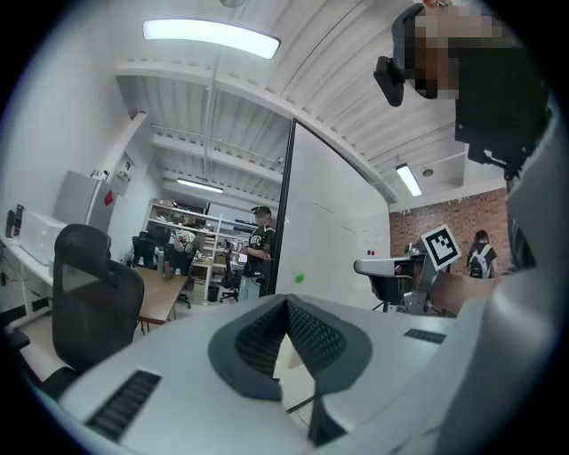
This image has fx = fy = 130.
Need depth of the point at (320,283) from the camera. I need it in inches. 19 in
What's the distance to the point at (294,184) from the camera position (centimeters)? 46 cm
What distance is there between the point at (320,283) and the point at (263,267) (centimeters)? 25 cm
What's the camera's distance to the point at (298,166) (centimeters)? 48 cm
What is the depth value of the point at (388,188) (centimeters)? 270 cm
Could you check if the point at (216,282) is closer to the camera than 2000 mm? No
